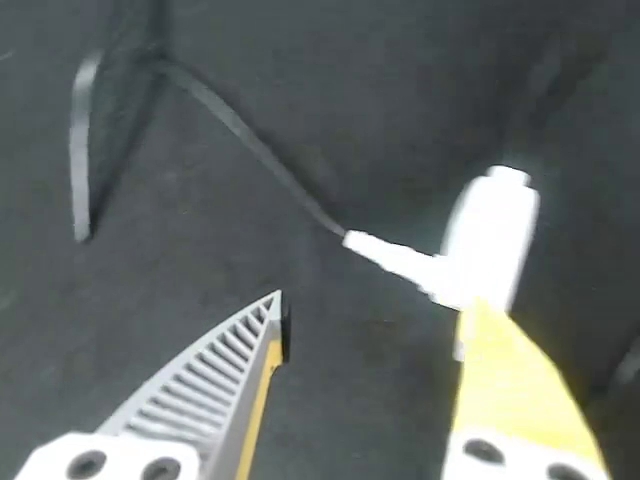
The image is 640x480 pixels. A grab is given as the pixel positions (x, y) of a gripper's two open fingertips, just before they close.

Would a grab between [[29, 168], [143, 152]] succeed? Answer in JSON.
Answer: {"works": true}

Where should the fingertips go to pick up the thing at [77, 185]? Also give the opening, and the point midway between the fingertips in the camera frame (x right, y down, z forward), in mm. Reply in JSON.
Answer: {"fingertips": [[23, 162], [149, 164]], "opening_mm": 56, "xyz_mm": [-96, -31, 197]}

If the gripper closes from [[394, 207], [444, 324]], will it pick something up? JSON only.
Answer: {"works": true}

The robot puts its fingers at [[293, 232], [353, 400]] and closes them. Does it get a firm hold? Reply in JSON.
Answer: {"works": false, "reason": "misses"}

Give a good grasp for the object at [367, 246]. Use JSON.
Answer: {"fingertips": [[368, 289], [537, 177]]}

